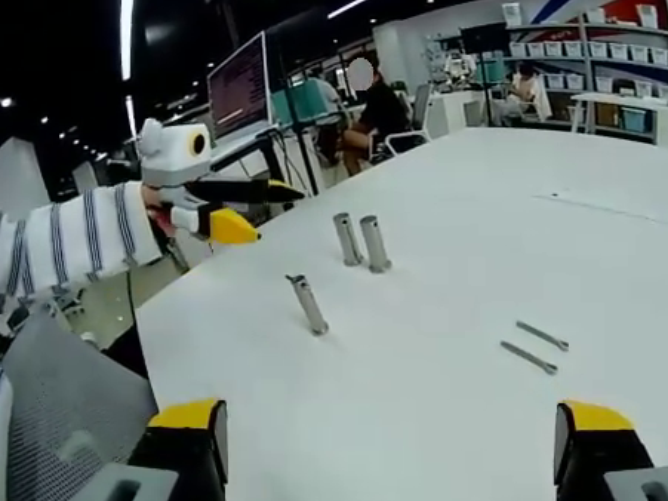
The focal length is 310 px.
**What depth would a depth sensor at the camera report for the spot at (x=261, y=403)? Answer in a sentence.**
The camera is separated from the spot at (x=261, y=403) by 23.6 cm.

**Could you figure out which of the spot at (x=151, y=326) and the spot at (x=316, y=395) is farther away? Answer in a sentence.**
Between the spot at (x=151, y=326) and the spot at (x=316, y=395), the object deeper in the scene is the spot at (x=151, y=326).

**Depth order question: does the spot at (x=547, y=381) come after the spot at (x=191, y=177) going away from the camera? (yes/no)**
No.

